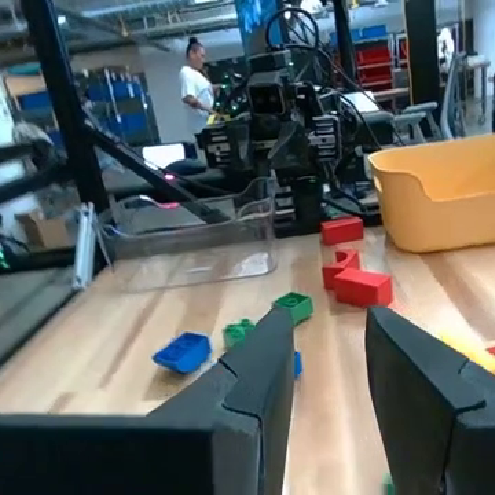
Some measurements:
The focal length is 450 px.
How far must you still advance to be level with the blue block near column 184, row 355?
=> 260 mm.
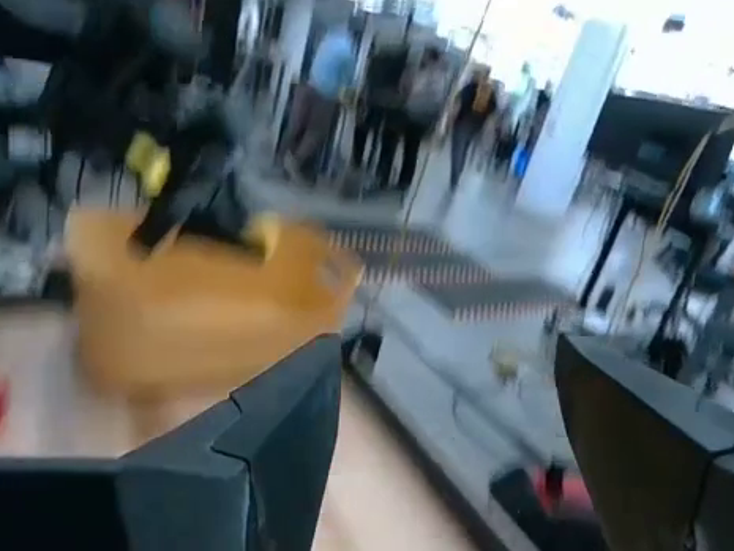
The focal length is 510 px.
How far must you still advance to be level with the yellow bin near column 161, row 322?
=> 308 mm.
